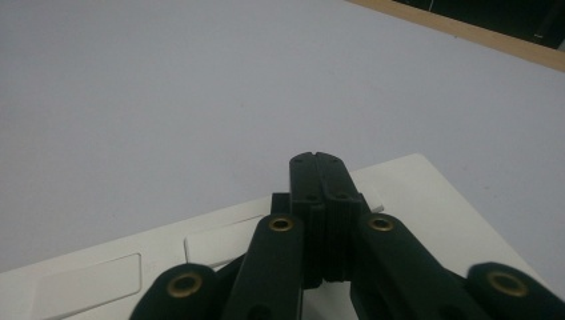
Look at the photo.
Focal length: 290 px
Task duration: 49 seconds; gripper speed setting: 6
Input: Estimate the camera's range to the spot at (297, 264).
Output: around 59 millimetres
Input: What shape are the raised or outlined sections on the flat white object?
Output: Rectangular
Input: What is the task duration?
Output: 49 seconds
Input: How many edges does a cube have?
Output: Twelve edges
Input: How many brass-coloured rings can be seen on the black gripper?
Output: There are four brass-coloured rings on the gripper.
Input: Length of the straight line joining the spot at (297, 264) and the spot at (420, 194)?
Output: around 80 millimetres
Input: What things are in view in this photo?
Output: A black gripper, a flat white object, a pale grey surface and a light brown edging strip are in view.
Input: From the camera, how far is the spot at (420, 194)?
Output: around 118 millimetres
